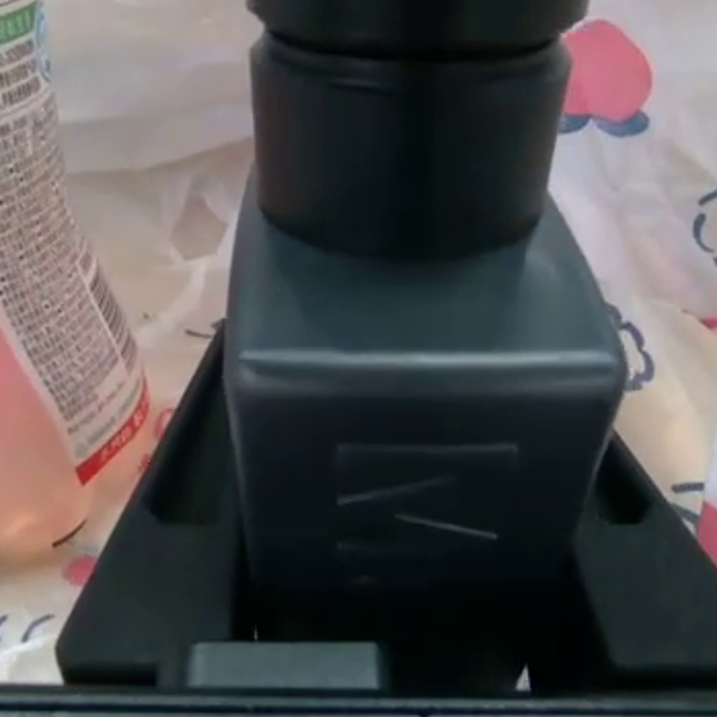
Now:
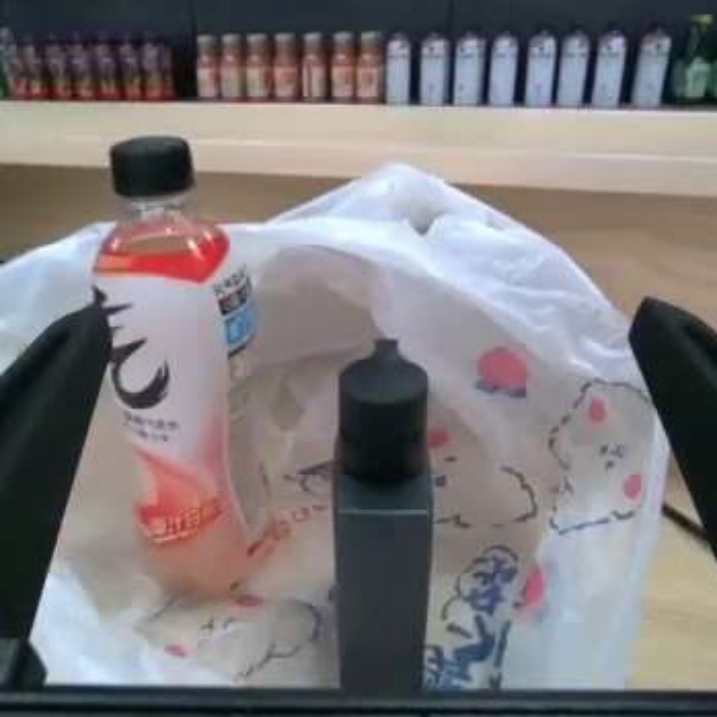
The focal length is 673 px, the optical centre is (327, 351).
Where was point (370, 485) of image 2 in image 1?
[365, 262]
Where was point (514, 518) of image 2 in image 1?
hidden
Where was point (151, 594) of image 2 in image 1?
out of view
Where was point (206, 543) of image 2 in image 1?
out of view
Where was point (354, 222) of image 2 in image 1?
out of view
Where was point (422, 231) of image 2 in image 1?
out of view
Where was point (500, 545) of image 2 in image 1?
hidden
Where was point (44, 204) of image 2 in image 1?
out of view
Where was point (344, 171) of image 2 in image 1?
out of view
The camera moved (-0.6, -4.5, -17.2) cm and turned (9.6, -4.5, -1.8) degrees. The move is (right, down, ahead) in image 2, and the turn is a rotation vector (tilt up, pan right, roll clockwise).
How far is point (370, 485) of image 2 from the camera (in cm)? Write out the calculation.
Same point in image 1: (365, 262)
Lens distortion: small
Corrected for the turn = (365, 262) rotated by (-9.6, 4.5, 1.8) degrees = (419, 377)
Shift in y = 377 - 485 = -108 px
Pixels from centre = 377 - 351 = 26 px
Depth = (focal length * move down - pixels from centre * move ahead) / shift = (673 * (-4.5) - 26 * (-17.2)) / (-108) = (-3028.5 - (-447.2)) / (-108) = -2581.3 / (-108) = 23.9 cm
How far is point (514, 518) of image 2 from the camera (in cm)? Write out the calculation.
Same point in image 1: hidden, so can't triangulate
Depth by eye ≈ 34.3 cm
